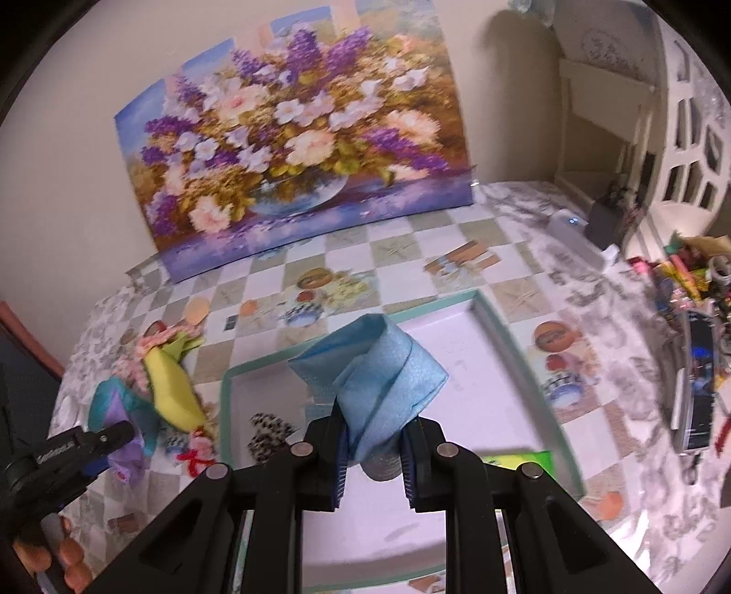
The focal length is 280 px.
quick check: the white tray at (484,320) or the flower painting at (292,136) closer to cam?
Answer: the white tray
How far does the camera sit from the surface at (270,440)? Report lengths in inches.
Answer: 8.2 in
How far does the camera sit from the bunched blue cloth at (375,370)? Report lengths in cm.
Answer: 10.1 cm
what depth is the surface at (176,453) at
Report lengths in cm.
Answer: 25.6 cm
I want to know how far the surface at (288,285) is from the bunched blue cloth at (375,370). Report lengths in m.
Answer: 0.314 m
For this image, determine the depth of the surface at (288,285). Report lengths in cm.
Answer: 38.4 cm
